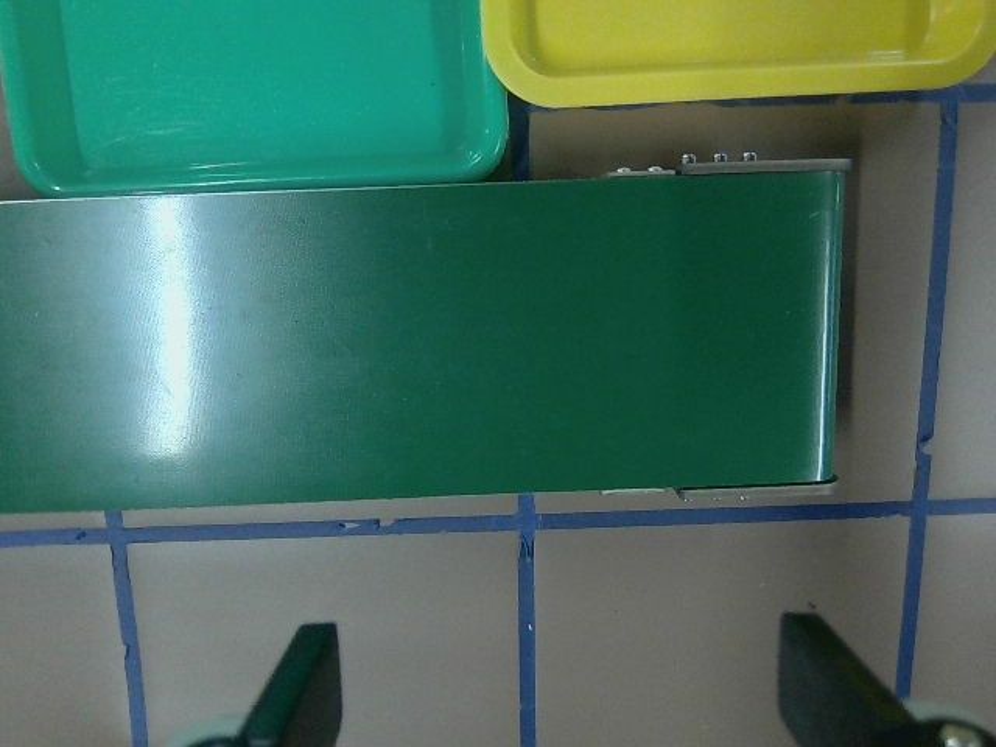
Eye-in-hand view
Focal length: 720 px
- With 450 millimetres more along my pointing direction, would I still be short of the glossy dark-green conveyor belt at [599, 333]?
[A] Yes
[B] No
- B
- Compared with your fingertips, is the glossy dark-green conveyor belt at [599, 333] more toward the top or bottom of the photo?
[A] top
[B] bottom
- A
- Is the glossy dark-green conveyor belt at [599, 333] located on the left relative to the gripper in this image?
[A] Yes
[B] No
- B
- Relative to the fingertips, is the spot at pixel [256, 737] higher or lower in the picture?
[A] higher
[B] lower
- B
